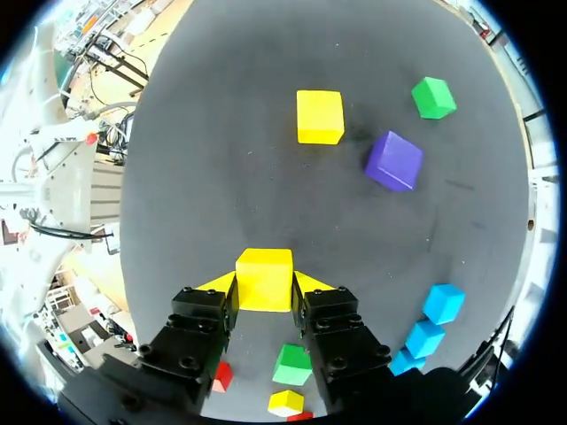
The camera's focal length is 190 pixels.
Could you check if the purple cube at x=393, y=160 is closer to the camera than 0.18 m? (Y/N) Y.
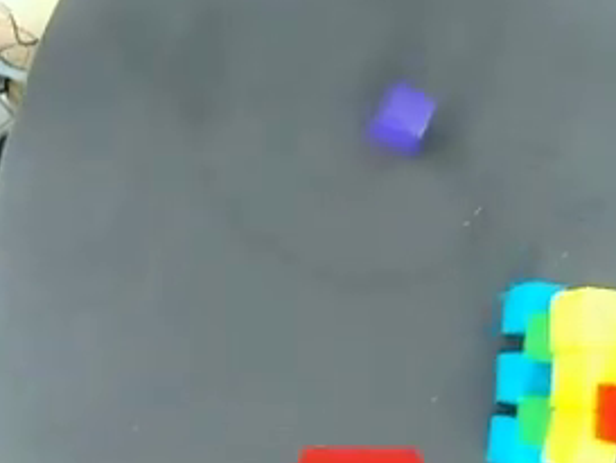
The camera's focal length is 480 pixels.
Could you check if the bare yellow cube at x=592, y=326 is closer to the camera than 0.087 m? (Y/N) N.
